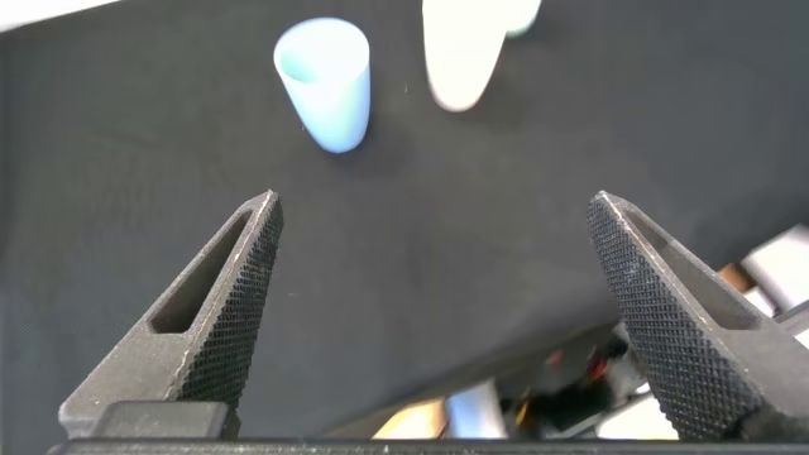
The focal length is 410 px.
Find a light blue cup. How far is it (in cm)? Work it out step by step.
Pixel: (321, 56)
Endpoints: (285, 85), (369, 85)
Size in pixels = 369 - 285 = 84 px
True size ≈ 6.9 cm
Depth = focal length · true size / size in pixels = 410 · 6.9 / 84 = 33.7 cm
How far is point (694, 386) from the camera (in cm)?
8.1
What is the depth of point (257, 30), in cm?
49.7
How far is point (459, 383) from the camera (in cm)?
32.1
